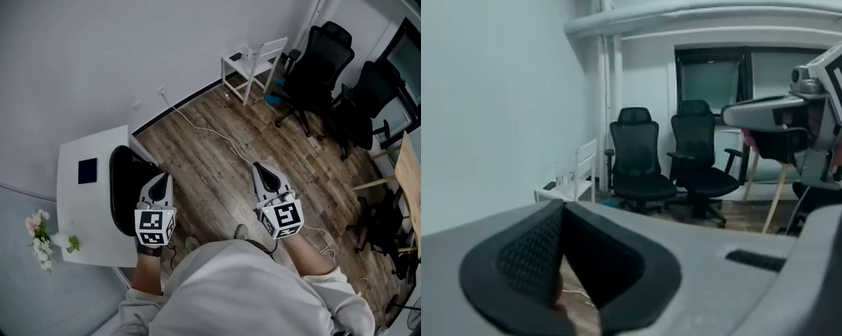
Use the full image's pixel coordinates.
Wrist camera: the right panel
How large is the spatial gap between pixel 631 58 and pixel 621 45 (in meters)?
0.220

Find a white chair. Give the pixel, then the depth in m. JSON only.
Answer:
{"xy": [580, 171], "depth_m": 1.385}

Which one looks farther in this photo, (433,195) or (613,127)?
(613,127)

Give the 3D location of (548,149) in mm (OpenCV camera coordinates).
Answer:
(-769, -146, 1589)

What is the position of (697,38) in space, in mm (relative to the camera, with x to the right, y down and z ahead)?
(897, -1425, 1876)

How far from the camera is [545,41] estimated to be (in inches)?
48.46

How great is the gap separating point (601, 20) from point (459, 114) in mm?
1593

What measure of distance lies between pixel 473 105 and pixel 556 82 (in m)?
0.966

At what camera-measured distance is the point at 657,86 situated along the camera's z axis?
6.865 ft

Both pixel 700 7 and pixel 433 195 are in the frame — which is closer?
pixel 433 195

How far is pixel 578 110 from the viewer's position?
2072mm

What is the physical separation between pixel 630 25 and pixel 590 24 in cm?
43.2

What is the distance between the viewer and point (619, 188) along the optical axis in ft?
5.142

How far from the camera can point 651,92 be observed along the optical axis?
2126 millimetres

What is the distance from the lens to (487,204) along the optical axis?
3.256ft

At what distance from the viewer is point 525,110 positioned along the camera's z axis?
117.7cm

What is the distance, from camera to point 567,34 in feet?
5.086

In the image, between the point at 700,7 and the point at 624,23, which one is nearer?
the point at 700,7
